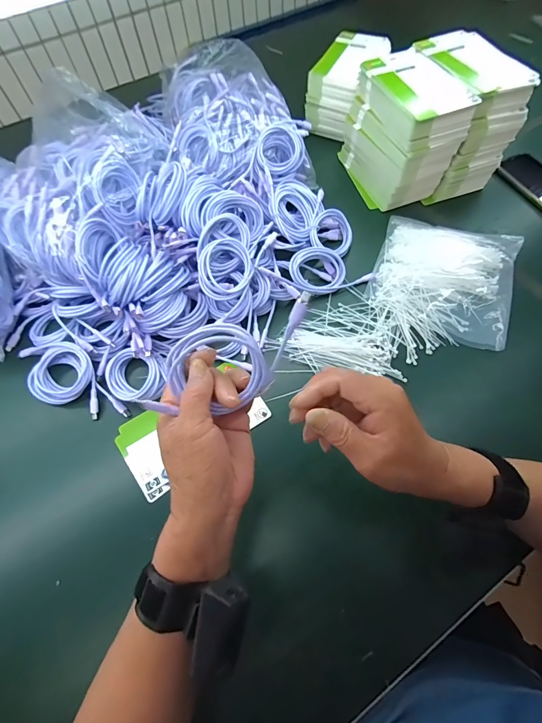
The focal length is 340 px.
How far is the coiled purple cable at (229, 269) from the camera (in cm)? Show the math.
Endpoints: (226, 237), (225, 300)
Actual span ≈ 8.9 cm
Apparent span = √((226 − 225)² + (300 − 237)²) = 63 px
Distance = focal length × actual span / apparent span = 340 × 8.9 / 63 = 48.0 cm
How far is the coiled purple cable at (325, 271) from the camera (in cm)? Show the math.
Endpoints: (288, 265), (371, 275)
Actual span ≈ 13.1 cm
Apparent span = √((371 − 288)² + (275 − 265)²) = 84 px
Distance = focal length × actual span / apparent span = 340 × 13.1 / 84 = 53.0 cm
